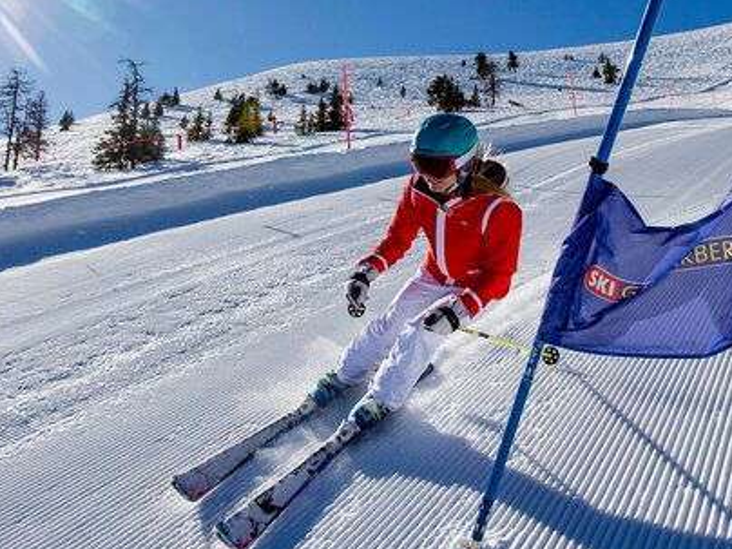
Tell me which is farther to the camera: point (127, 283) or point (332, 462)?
point (127, 283)

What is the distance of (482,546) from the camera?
7.56ft

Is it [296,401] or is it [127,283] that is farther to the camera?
[127,283]

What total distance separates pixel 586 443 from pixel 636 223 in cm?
111

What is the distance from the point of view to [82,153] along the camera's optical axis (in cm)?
3059

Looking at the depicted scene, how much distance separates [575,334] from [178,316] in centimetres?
328

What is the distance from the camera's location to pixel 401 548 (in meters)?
2.38

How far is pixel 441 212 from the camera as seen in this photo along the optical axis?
11.0ft

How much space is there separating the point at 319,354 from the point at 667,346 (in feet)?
7.90

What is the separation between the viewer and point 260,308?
4868mm

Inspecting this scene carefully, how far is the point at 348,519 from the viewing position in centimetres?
257

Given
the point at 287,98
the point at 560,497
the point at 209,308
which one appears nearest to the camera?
the point at 560,497

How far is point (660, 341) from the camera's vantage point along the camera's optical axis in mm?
2071

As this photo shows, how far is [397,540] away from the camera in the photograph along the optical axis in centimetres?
242

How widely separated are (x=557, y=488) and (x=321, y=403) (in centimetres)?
125

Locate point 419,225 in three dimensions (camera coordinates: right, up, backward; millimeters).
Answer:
(308, 284, -3601)

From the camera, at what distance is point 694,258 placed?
2010 mm

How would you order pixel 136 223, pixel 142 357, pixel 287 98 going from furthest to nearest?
pixel 287 98 → pixel 136 223 → pixel 142 357

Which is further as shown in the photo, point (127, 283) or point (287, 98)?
point (287, 98)

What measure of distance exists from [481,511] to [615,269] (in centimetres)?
95

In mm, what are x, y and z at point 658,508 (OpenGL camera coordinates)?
(1047, -818, -2355)

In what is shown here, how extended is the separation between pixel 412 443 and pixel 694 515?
1.17 m

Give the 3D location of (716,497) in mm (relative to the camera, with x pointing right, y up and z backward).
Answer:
(1251, -780, -2335)
